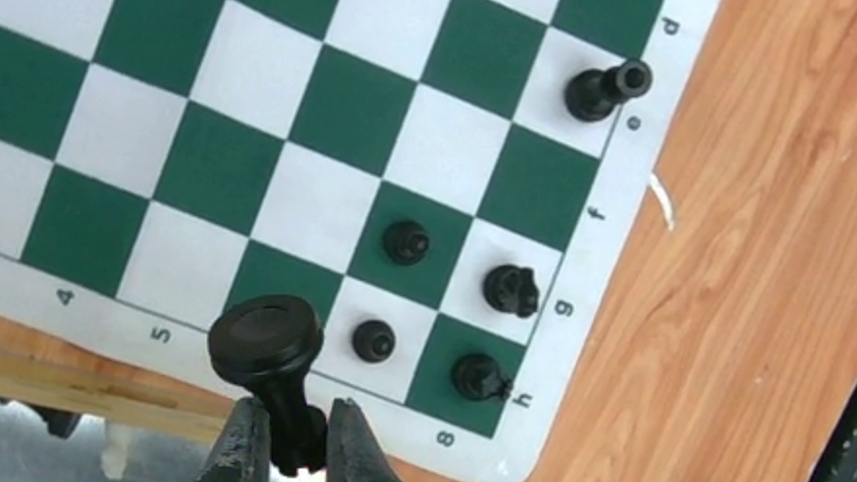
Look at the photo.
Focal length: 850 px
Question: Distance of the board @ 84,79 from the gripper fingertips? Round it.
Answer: Something like 19 centimetres.

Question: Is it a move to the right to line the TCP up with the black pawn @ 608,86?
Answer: yes

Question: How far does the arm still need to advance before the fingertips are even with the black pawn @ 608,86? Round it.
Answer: Approx. 16 centimetres.

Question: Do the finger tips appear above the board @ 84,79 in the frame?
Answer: No.

